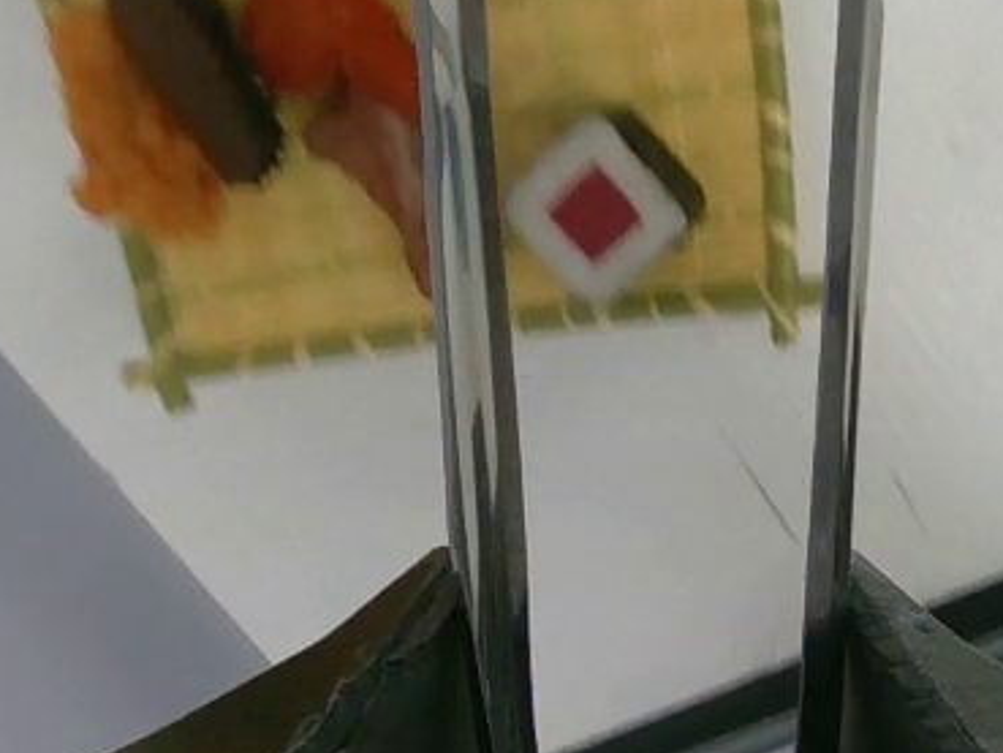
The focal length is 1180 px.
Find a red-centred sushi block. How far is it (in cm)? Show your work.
Position in the image: (604, 202)
Endpoints: (546, 263), (665, 144)
Span in the image = √((665 − 546)² + (263 − 144)²) = 168 px
Real span ≈ 4.7 cm
Distance = focal length × real span ÷ span in the image = 1180 × 4.7 ÷ 168 = 33.0 cm
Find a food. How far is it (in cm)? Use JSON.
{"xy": [172, 23], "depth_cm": 31.1}
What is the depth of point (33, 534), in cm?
43.9
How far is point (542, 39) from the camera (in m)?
0.329
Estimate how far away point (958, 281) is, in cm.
35.3
